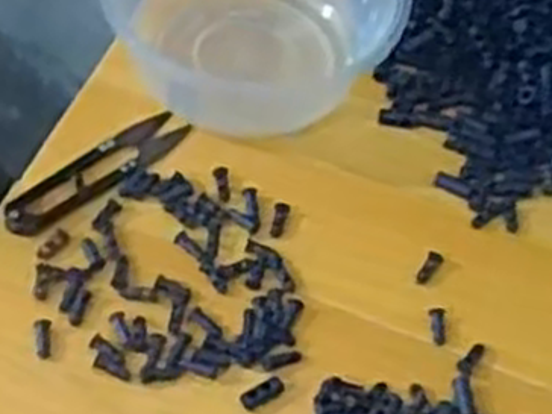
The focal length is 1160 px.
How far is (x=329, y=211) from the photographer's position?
1.754 ft

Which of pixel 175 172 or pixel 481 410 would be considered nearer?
pixel 481 410

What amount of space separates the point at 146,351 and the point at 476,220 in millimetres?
168

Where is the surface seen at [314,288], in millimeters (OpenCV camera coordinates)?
(17, 36, 507)

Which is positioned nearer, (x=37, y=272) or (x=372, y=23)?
(x=37, y=272)

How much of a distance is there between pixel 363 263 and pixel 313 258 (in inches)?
0.89

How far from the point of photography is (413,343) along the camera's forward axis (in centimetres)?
49.7

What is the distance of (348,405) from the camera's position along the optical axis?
1.555 feet

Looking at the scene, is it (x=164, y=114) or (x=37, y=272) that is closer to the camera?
(x=37, y=272)

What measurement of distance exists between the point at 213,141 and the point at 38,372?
0.478 ft

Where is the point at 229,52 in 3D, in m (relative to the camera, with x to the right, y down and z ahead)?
(-0.024, -0.078, 0.591)

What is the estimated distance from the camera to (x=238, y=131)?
55.9cm

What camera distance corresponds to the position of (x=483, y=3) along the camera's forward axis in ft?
2.00

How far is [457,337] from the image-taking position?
0.50 meters

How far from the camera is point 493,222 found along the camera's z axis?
1.774 ft

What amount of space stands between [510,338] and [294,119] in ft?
0.49

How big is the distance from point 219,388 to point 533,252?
6.36 inches

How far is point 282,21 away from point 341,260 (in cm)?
15.3

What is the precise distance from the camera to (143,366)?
47.8 centimetres

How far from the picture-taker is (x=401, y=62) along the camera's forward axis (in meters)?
0.59

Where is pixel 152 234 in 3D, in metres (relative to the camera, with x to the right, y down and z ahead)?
(-0.055, 0.012, 0.517)
